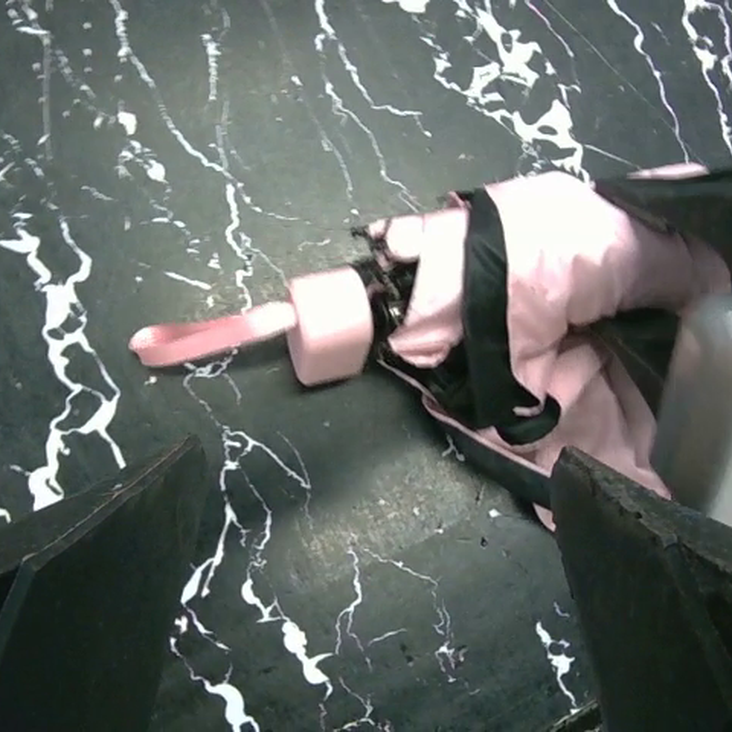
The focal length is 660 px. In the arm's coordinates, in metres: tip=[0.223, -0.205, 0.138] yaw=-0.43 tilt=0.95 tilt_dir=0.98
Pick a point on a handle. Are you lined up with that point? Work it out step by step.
Handle: pixel (330, 324)
Spot straight below the gripper: (310, 433)
Error right in the picture ≈ 0.001 m
Error up in the picture ≈ 0.039 m
Picture right, in the arm's axes = (cos(yaw), sin(yaw)) = (cos(-0.43), sin(-0.43)) = (0.909, -0.417)
Picture up, in the arm's axes = (-sin(yaw), cos(yaw)) = (0.417, 0.909)
Move = error right × picture right + error up × picture up = 0.001 × (0.909, -0.417) + 0.039 × (0.417, 0.909) = (0.017, 0.035) m
New position = tip + move = (0.223, -0.205) + (0.017, 0.035) = (0.240, -0.170) m
Distance to move = √(0.017² + 0.035²) = 0.039 m
Lined up (within 0.02 m)? 0.039 ≥ 0.02, so no
